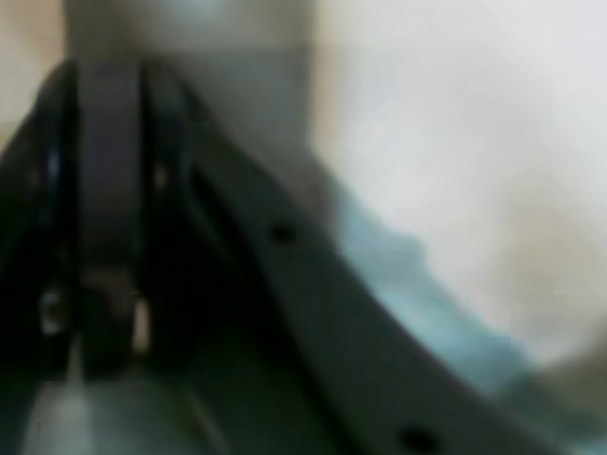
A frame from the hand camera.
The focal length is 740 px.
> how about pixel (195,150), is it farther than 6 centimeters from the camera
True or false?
True.
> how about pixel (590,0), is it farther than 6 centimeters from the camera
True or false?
True.
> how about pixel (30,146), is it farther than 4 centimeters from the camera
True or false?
True.
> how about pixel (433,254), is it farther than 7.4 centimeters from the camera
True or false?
True.
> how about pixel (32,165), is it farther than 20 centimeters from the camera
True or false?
False.
